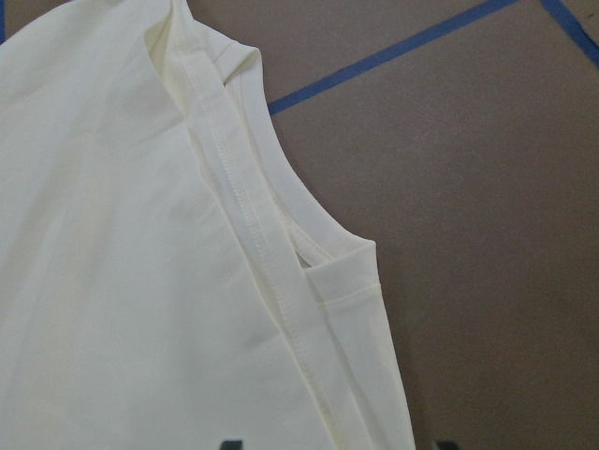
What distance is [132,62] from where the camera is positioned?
32.9 cm

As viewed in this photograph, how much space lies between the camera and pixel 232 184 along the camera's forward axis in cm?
26.5

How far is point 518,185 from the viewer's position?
225 mm

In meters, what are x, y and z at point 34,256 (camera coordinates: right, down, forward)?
(-0.176, 0.022, 0.286)

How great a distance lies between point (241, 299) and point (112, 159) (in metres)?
0.145

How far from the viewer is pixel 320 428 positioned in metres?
0.204

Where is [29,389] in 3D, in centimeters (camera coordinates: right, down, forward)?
(-15.9, 9.7, 25.2)

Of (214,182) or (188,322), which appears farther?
(214,182)

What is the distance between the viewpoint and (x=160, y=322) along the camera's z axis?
247 mm

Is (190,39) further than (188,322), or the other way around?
(190,39)

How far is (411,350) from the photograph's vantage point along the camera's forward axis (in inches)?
8.23

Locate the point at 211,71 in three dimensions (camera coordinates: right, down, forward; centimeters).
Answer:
(-6.3, -10.8, 30.9)

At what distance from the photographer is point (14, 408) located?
250 millimetres

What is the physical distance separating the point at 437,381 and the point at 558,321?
0.061m

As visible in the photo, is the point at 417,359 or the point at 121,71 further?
the point at 121,71

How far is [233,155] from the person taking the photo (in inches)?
10.75

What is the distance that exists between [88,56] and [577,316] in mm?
383

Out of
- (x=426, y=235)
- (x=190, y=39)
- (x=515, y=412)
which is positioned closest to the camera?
(x=515, y=412)

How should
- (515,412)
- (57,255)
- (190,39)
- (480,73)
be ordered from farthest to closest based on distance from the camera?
(190,39) > (57,255) > (480,73) > (515,412)

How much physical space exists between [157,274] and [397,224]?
5.62 inches

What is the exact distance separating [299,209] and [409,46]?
0.419 ft

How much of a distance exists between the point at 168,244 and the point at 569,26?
26.9 centimetres

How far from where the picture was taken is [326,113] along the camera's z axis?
27.4cm
